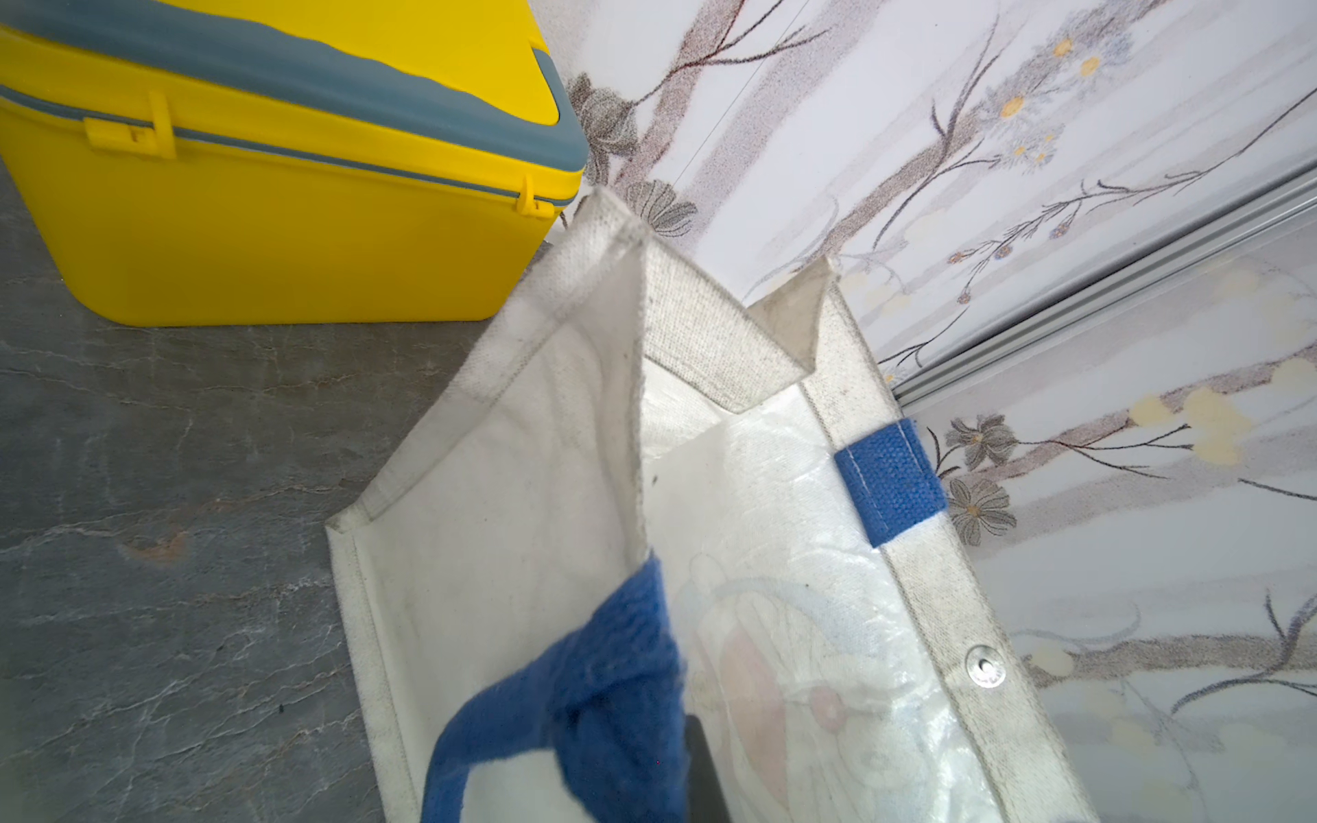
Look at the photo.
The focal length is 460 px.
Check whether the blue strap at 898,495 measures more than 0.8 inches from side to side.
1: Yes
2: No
1
